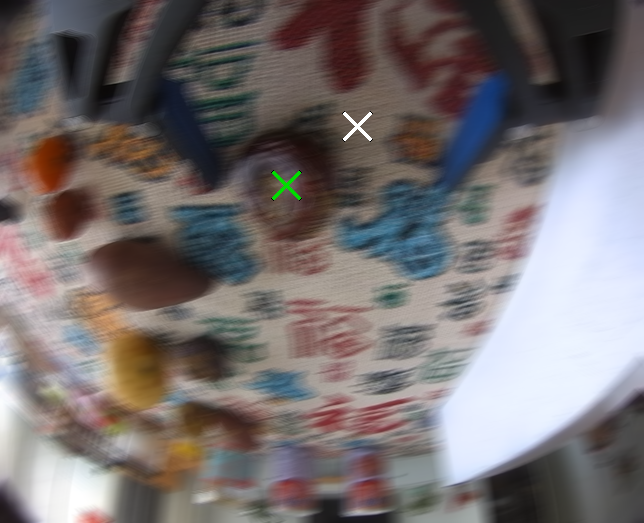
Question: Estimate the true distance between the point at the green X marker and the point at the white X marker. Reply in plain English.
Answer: The straight-line distance between the point at the green X marker and the point at the white X marker is 40 mm.

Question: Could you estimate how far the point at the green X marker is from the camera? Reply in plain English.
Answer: The point at the green X marker appears at a camera distance of 95 mm.

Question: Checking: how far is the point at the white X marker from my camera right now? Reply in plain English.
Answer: From where the picture was taken, the point at the white X marker is about 101 mm away.

